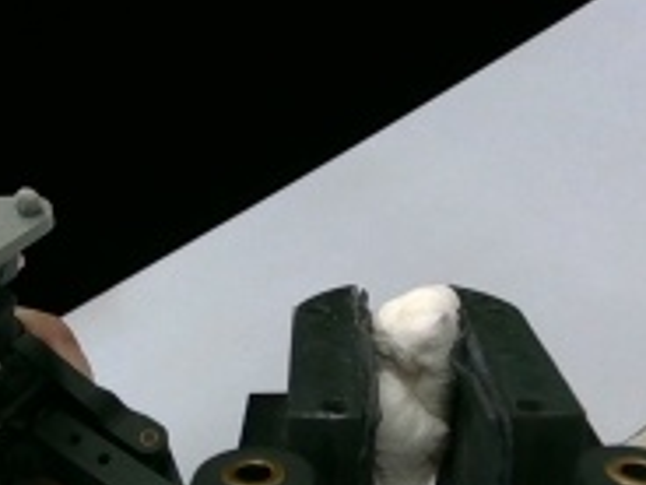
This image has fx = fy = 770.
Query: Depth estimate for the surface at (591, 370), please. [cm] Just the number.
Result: 28.0
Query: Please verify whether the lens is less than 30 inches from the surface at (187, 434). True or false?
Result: True
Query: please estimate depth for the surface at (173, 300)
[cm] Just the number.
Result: 46.2
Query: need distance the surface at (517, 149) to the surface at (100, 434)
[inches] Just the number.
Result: 12.1
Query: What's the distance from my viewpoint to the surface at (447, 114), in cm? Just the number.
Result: 51.3
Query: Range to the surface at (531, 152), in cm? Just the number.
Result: 42.5
